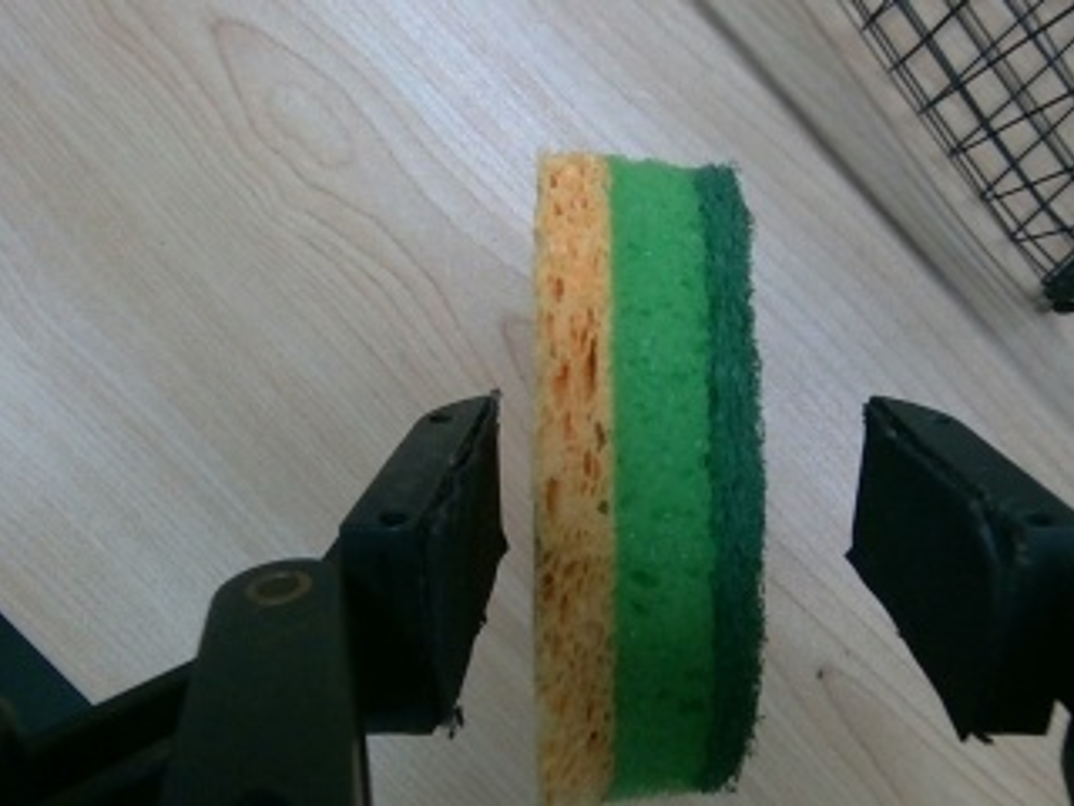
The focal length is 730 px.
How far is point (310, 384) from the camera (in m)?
0.176
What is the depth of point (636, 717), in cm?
8.1
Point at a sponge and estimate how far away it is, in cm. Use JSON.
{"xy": [649, 361], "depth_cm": 8.1}
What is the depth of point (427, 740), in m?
0.178
